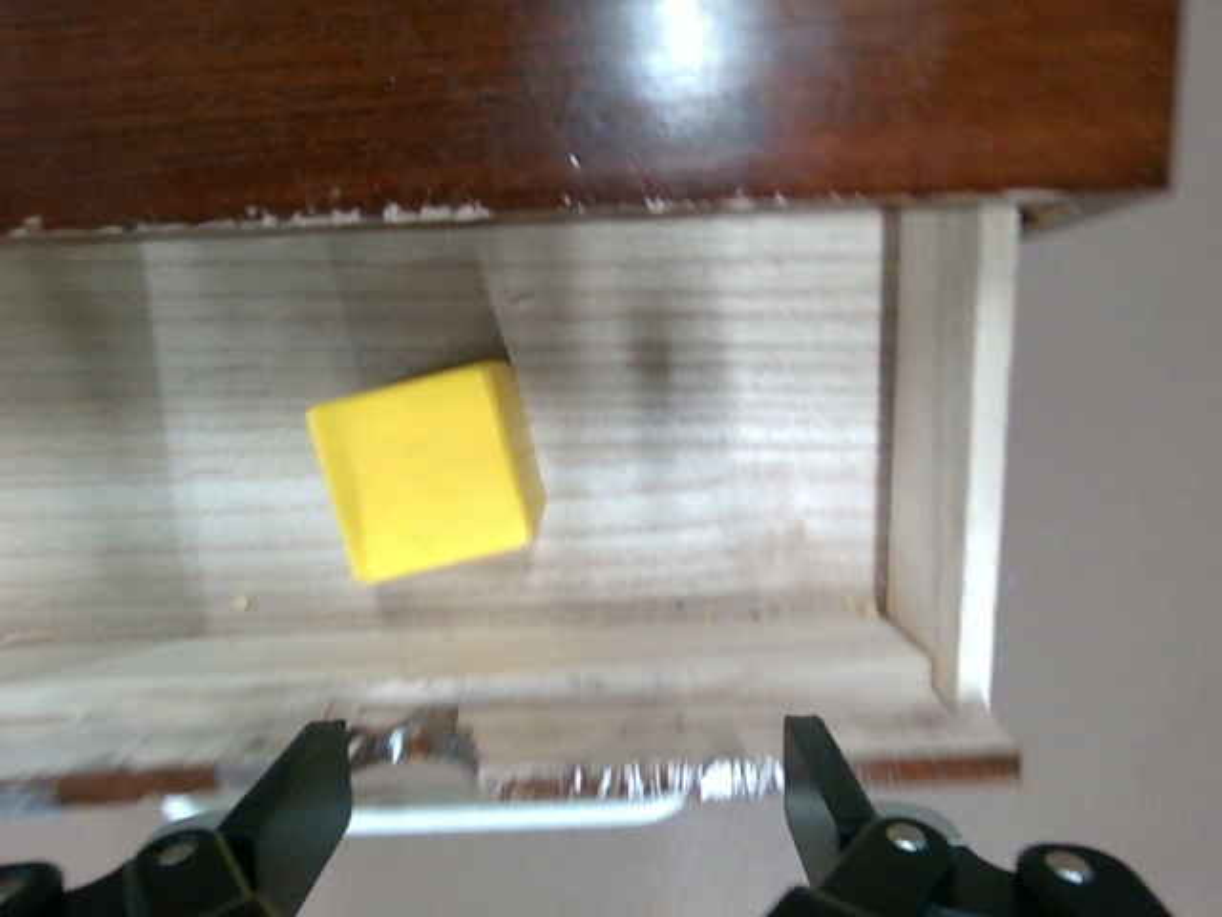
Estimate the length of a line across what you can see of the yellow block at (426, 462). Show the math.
Real span ≈ 5.0 cm
Edges: (405, 380), (454, 564)
Span in pixels = √((454 − 405)² + (564 − 380)²) = 190 px
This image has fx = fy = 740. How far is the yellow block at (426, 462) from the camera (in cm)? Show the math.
Depth = focal length × real span / span in pixels = 740 × 5.0 / 190 = 19.5 cm
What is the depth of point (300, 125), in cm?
13.9
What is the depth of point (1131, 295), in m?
0.326
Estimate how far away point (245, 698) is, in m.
0.206
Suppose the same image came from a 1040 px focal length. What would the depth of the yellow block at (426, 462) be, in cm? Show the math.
Depth = focal length × real span / span in pixels = 1040 × 5.0 / 190 = 27.4 cm
